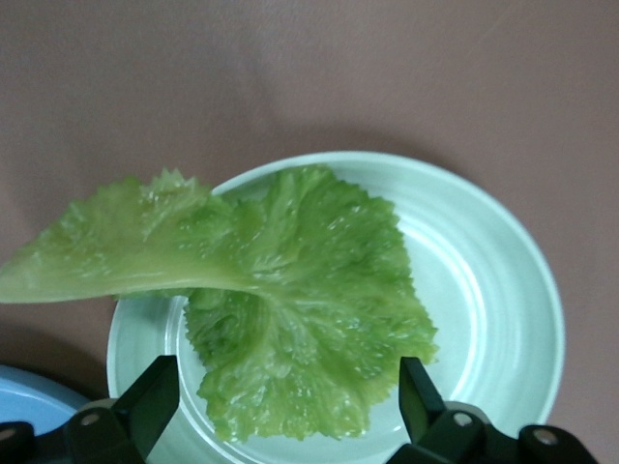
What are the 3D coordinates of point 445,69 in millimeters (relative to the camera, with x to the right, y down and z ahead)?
(56, -71, 158)

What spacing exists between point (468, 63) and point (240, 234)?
0.12 m

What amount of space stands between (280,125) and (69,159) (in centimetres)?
9.0

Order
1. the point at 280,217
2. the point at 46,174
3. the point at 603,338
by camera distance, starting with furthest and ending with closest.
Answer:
the point at 603,338
the point at 46,174
the point at 280,217

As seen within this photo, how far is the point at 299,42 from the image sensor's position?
0.15 metres

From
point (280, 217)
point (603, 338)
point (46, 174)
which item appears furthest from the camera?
point (603, 338)

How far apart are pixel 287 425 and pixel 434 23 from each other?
0.18 metres

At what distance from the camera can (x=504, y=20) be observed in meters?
0.15

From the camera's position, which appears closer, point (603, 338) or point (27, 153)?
point (27, 153)

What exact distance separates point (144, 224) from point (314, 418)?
0.340ft

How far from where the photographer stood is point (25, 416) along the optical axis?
0.17 metres

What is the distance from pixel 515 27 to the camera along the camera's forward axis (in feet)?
0.51

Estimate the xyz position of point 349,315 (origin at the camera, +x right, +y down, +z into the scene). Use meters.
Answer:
(0.015, 0.032, 0.149)

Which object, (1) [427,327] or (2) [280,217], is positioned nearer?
(2) [280,217]

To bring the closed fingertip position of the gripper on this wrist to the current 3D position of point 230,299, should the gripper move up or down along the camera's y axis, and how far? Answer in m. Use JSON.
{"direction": "up", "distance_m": 0.038}

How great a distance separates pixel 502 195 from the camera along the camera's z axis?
17.4cm

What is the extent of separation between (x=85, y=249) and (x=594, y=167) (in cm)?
21.3

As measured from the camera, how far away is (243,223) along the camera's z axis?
133 millimetres

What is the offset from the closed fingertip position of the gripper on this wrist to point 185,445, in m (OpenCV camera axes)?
(-0.051, 0.038, 0.014)

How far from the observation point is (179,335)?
16.8 centimetres

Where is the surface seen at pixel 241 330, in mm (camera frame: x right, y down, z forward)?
(-28, 37, 148)

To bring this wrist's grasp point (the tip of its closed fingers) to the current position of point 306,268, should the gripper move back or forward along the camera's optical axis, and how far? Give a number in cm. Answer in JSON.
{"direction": "back", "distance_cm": 2.2}

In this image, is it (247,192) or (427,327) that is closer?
(247,192)

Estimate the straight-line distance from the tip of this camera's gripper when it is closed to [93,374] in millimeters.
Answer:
99

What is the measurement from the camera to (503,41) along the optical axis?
0.515 ft

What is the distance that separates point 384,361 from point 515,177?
103 mm

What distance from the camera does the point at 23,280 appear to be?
109mm
